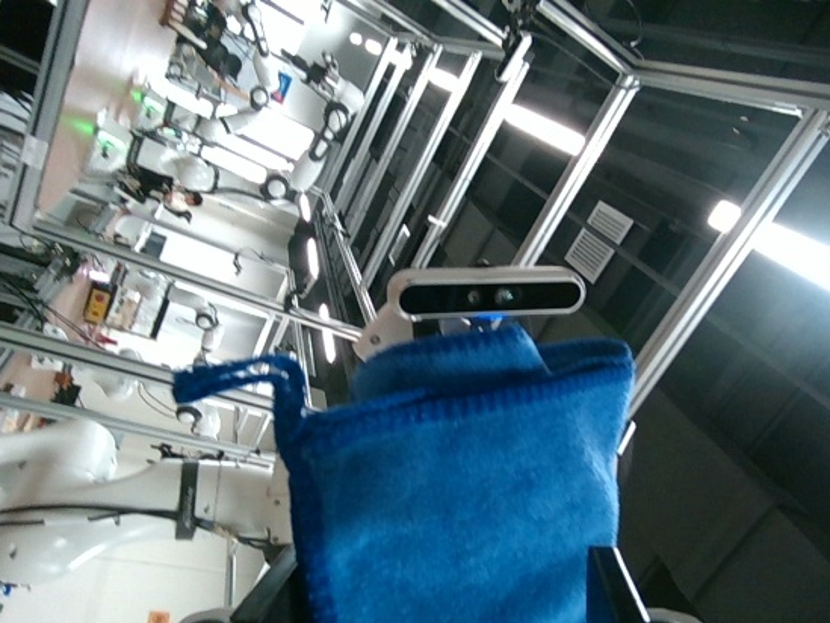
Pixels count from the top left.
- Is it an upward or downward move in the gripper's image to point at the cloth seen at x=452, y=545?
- In the picture, up.
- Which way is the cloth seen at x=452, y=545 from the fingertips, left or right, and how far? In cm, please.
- It's 0.2 cm right.
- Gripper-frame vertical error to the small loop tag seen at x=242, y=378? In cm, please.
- Moving 6.5 cm up aligns it.
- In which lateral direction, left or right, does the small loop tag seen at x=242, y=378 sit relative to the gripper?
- Confirmed: left.
